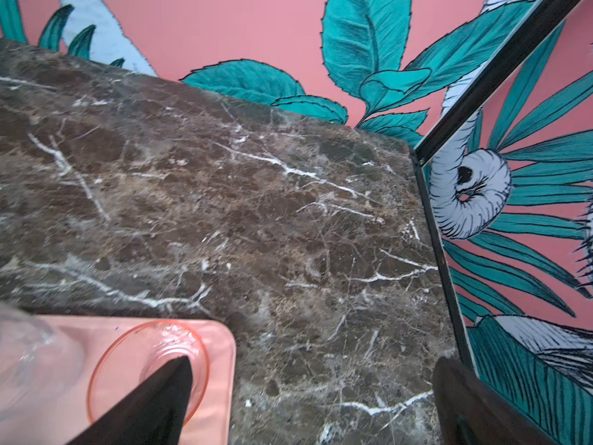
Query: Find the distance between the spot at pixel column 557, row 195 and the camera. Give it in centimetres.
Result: About 33.2 cm.
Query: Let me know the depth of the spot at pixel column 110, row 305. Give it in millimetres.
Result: About 299 mm.
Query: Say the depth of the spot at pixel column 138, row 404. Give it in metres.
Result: About 0.072 m.
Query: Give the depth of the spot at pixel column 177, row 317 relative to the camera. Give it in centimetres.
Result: About 30.9 cm.
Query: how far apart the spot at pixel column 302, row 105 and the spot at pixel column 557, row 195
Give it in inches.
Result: About 17.7 in.
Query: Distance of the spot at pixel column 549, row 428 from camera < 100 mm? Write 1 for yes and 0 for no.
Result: 0
